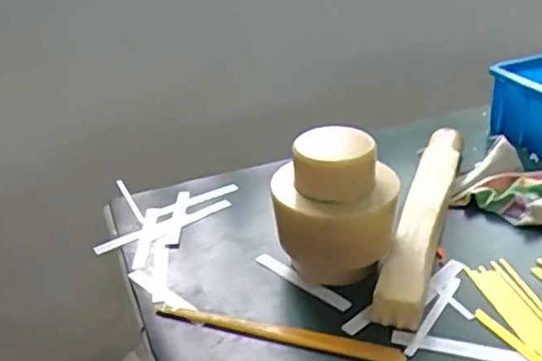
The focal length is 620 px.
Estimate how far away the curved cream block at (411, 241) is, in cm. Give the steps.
Edges: (440, 128), (392, 326)
Physical span ≈ 21.2 cm
Apparent span = √((440 − 392)² + (326 − 128)²) = 204 px
Distance from the camera = focal length × physical span / apparent span = 620 × 21.2 / 204 = 64.4 cm
